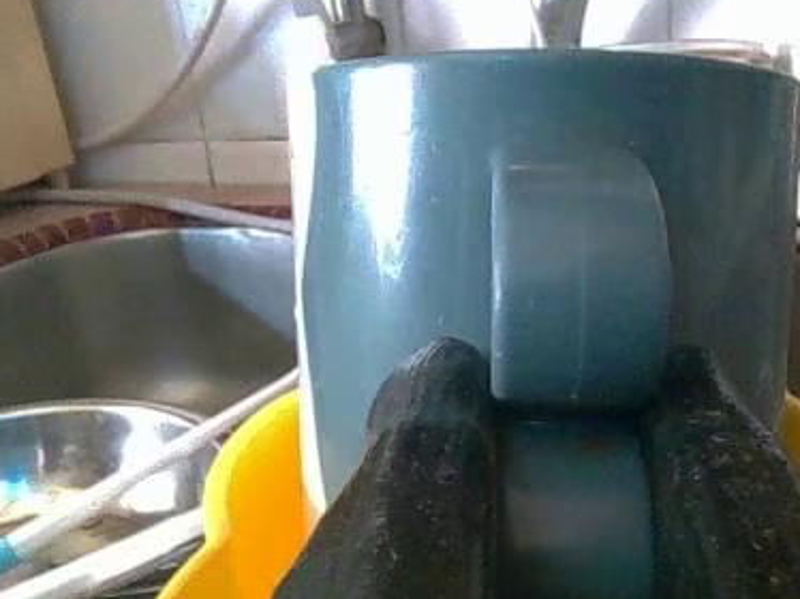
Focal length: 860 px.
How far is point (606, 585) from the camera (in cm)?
7.8
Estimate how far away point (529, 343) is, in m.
0.08
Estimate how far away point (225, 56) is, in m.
0.67
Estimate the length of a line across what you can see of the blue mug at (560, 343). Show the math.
True size ~ 7.3 cm
Endpoints: (299, 326), (784, 358)
Apparent size = sqrt((784 - 299)**2 + (358 - 326)**2) = 486 px
